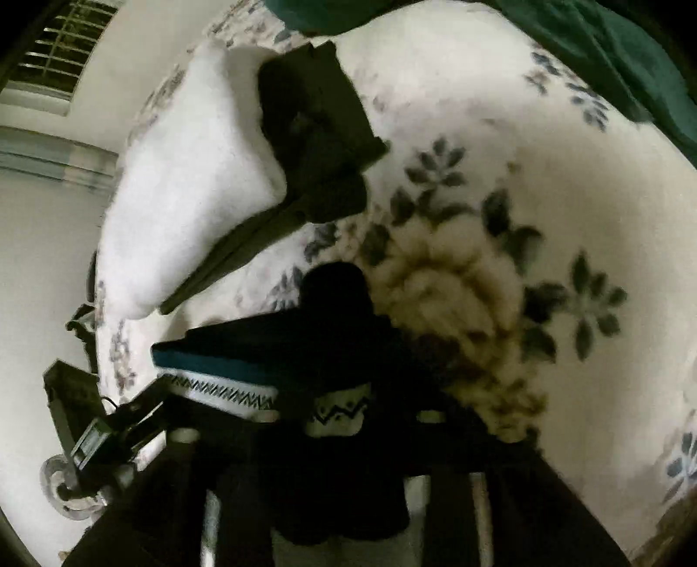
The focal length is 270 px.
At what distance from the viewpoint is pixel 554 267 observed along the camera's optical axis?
0.116 meters

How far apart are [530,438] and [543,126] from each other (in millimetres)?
195

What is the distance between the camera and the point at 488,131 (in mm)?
133

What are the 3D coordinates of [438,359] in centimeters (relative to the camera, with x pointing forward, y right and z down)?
(15.0, 5.4, 3.8)

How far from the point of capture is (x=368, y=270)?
0.174m

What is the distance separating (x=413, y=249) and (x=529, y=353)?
93 mm

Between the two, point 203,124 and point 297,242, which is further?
point 297,242

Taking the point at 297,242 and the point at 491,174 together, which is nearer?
the point at 491,174

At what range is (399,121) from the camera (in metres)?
0.160

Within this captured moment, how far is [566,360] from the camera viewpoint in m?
0.110

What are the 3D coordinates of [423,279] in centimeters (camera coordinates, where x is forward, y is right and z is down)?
(15.6, 4.5, -0.9)

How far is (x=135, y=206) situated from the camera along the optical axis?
0.193 meters

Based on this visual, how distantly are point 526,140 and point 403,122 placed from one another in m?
0.086

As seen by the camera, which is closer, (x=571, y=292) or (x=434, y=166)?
(x=571, y=292)

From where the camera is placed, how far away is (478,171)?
0.451 feet

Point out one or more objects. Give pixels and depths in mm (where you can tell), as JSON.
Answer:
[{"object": "white pillow", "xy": [192, 192], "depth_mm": 153}, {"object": "floral bed", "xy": [566, 210], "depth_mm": 111}, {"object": "small dark garment", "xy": [279, 375]}]

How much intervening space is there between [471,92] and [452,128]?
3.9 centimetres

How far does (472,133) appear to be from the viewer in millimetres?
138
